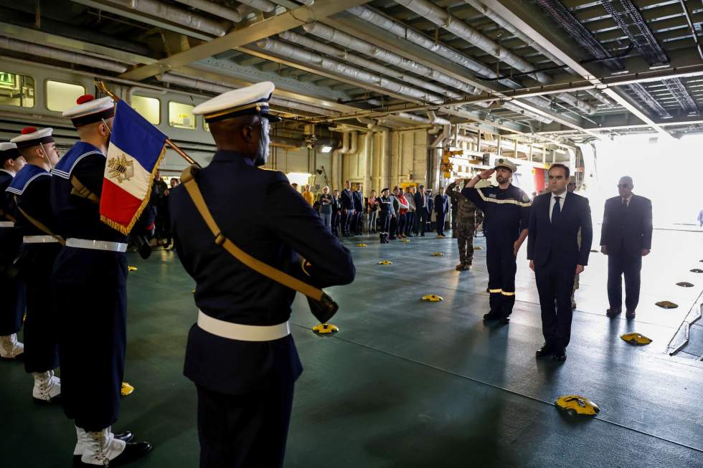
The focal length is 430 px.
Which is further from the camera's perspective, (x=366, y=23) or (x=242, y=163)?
(x=366, y=23)

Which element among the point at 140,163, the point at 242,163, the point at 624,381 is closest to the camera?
the point at 242,163

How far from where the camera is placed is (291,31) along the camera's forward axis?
27.4 ft

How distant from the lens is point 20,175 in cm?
319

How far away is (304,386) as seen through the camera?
3.62 m

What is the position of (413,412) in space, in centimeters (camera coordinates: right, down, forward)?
(46, 133, 322)

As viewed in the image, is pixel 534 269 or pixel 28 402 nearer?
pixel 28 402

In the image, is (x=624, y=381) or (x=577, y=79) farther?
(x=577, y=79)

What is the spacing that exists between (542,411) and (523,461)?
755 mm

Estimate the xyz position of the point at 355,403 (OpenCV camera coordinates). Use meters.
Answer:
(0.03, 1.31, 3.36)

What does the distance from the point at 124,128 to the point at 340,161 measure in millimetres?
18928

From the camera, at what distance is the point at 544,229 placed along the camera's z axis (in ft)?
14.7

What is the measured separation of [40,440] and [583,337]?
17.2 feet

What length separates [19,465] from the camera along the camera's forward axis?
2504 millimetres

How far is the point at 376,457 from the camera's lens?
2.66 metres

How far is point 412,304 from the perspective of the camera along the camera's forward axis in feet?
21.0

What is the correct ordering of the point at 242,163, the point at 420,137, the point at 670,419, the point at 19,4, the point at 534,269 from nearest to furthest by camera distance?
the point at 242,163 < the point at 670,419 < the point at 534,269 < the point at 19,4 < the point at 420,137

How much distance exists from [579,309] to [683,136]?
59.3 feet

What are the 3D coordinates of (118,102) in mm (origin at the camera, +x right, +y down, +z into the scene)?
(-1203, -676, 2230)

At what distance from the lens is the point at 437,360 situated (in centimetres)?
425

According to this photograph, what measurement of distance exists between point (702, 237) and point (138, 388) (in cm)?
2272

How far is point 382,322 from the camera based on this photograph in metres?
5.44

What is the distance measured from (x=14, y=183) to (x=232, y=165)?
2.74 meters
